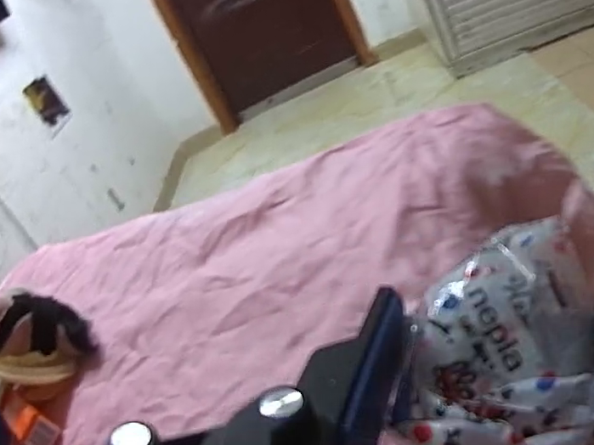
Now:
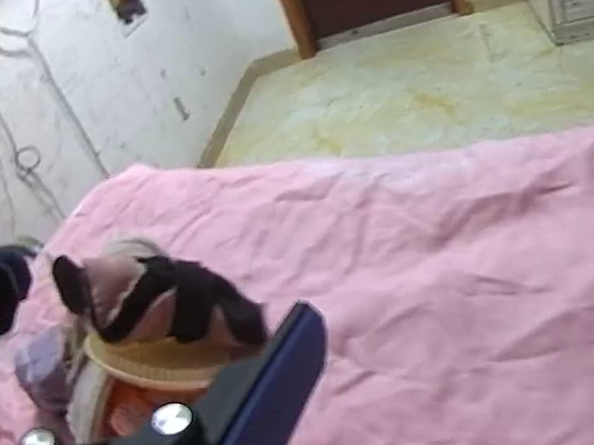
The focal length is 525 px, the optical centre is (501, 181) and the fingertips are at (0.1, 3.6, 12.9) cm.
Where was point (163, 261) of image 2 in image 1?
[27, 296]
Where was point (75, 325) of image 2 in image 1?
out of view
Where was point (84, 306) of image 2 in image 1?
out of view
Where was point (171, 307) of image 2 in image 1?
[29, 326]
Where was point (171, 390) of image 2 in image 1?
[39, 384]
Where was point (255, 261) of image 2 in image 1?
[98, 296]
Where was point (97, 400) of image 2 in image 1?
out of view
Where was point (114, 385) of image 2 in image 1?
[6, 387]
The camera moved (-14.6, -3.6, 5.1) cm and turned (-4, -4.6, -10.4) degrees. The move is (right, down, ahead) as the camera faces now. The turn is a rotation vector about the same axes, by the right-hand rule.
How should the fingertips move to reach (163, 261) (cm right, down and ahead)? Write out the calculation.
In image 1: (27, 296)
Lens distortion: noticeable, but triangulation still works here
With the camera's turn undone = (27, 296) rotated by (4, 4.6, 10.4) degrees = (93, 175)
Shift in y = 175 - 261 = -86 px
Pixels from centre = 175 - 181 = -6 px
Depth = (focal length · move down - pixels from centre · move ahead) / shift = (525 · (-3.6) - (-6) · 5.1) / (-86) = (-1890 - (-30.6)) / (-86) = -1859.4 / (-86) = 21.6 cm
Right of the camera ≈ -16.6 cm
Down from the camera ≈ 3.9 cm
Offset = (right, down, depth) - fingertips = (-16.6, 3.9, 21.6) - (0.1, 3.6, 12.9) = (-16.7, 0.3, 8.7) cm
Between the fingers? no
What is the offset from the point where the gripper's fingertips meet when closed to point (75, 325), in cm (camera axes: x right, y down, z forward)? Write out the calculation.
In image 1: out of view, so can't triangulate
Depth by eye ≈ 21.3 cm
Right of the camera ≈ -24.0 cm
Down from the camera ≈ 8.1 cm
Offset = (right, down, depth) - fingertips = (-24.0, 8.1, 21.3) - (0.1, 3.6, 12.9) = (-24.1, 4.5, 8.4) cm
Between the fingers? no
